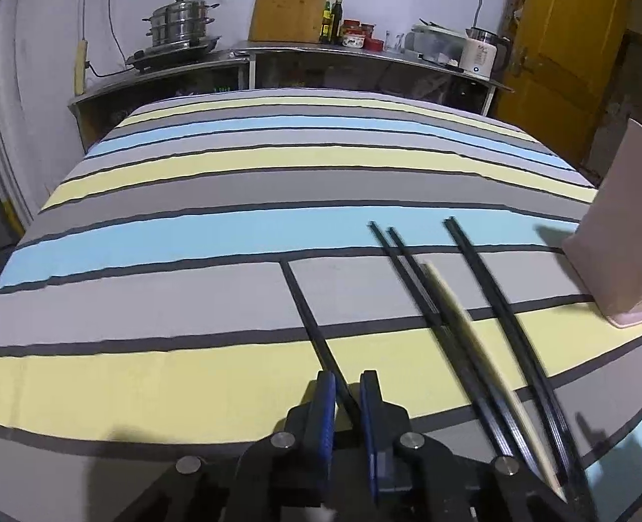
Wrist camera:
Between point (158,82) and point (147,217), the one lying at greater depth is point (158,82).
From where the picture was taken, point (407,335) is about 14 cm away.
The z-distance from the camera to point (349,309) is 15 cm.
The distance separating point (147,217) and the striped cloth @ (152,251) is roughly 4 cm.
